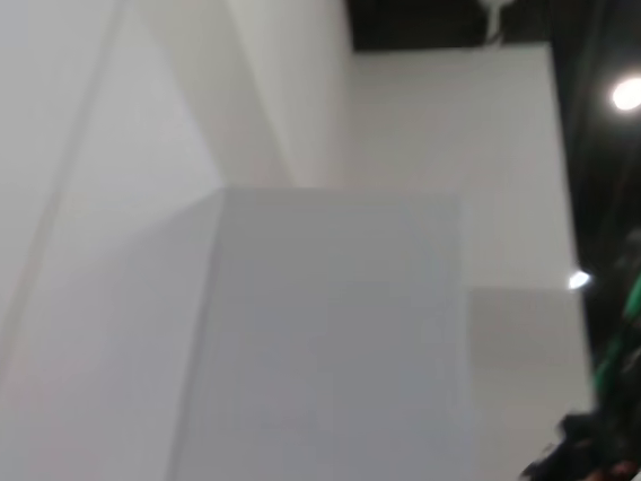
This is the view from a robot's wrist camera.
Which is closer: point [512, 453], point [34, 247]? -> Point [34, 247]
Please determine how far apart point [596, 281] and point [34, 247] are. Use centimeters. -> Approximately 541 centimetres
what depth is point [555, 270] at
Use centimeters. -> Approximately 214 centimetres
